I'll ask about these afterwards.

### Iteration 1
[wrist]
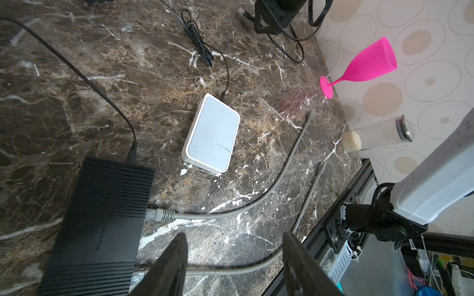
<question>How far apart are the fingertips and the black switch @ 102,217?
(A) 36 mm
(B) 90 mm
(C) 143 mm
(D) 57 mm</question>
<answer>C</answer>

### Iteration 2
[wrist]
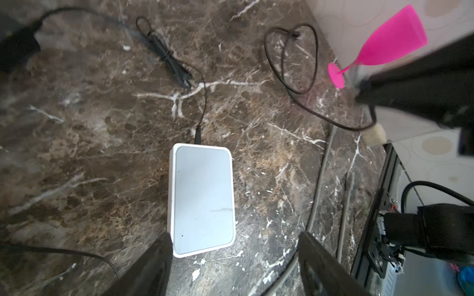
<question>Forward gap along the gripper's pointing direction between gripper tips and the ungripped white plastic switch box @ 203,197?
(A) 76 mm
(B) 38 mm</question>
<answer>A</answer>
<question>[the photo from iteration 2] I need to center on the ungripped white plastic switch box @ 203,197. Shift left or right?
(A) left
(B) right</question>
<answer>A</answer>
